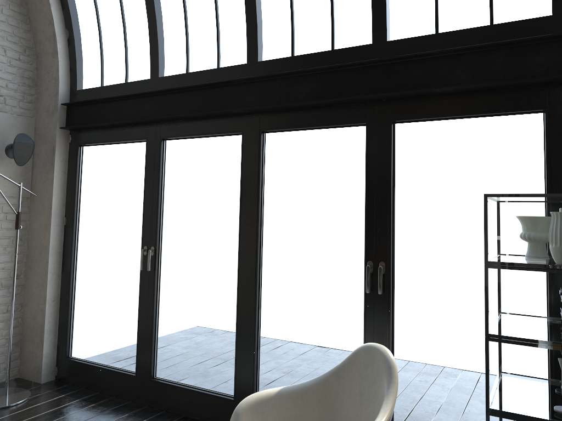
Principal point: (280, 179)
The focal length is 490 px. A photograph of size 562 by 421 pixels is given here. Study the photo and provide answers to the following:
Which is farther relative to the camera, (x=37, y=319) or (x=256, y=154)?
(x=37, y=319)

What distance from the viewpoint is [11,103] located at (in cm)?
463

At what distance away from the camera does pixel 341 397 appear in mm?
2546

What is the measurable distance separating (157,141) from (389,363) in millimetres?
2719

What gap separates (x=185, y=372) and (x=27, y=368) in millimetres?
1478

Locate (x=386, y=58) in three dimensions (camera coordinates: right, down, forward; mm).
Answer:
(685, -782, 3147)

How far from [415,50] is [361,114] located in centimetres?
53

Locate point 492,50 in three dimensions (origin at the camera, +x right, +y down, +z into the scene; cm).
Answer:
(126, -77, 290)

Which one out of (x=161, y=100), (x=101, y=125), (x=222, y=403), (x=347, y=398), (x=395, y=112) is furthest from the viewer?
(x=101, y=125)

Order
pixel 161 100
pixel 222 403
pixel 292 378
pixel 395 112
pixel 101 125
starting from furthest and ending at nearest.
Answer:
pixel 292 378 → pixel 101 125 → pixel 161 100 → pixel 222 403 → pixel 395 112

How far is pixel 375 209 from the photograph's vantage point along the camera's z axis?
321 centimetres

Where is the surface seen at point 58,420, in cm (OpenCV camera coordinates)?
(-170, 185, 371)

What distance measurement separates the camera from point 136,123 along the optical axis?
4314mm

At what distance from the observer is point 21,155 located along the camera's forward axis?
4461 mm

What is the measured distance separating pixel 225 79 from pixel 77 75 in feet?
5.91

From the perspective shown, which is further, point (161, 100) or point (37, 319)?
point (37, 319)

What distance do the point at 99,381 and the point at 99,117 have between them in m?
2.39

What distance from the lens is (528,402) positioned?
2010 mm

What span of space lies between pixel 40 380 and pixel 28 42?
3.24m

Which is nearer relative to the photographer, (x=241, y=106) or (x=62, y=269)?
(x=241, y=106)

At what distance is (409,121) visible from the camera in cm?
317

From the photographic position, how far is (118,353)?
5.51 metres

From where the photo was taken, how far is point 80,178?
4.71 metres
